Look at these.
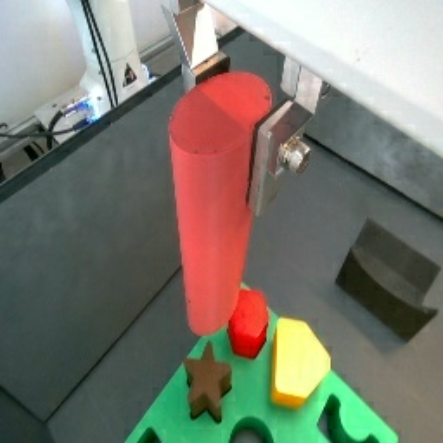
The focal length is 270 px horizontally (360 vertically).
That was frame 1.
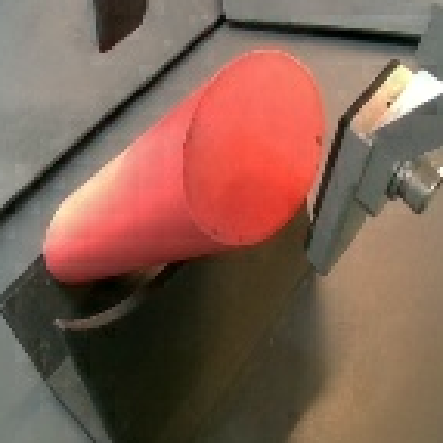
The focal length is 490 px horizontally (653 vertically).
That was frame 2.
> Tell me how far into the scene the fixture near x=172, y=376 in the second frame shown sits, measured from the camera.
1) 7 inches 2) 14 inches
1
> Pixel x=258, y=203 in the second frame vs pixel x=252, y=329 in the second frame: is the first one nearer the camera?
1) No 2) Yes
2
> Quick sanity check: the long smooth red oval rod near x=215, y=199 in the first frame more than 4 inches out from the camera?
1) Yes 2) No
1
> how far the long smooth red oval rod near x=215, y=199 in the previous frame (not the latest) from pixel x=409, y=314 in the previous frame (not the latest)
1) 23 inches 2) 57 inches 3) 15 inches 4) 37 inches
3
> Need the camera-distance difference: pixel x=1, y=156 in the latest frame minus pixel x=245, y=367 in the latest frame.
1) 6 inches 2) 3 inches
1
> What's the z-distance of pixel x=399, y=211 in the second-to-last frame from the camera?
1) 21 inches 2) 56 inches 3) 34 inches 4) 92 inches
1
